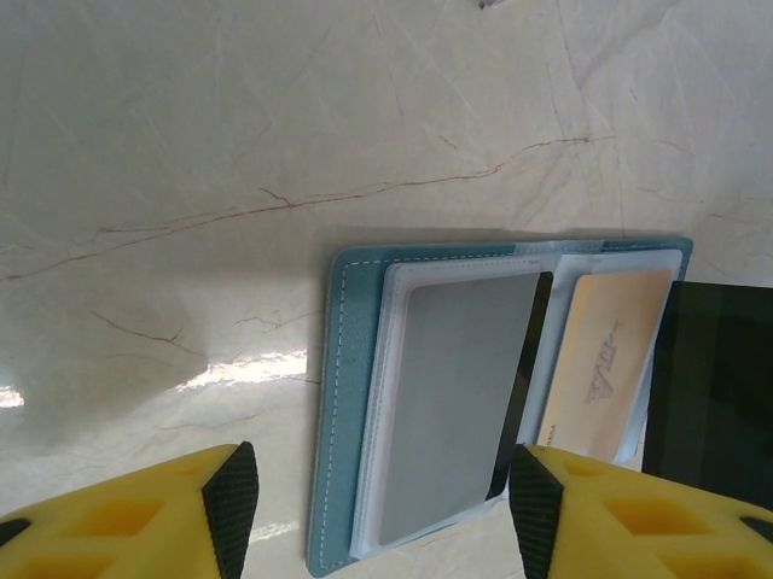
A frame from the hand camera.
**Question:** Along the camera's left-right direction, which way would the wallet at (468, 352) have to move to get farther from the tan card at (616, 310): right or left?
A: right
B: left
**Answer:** B

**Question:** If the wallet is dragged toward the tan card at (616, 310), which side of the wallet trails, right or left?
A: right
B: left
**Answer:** B

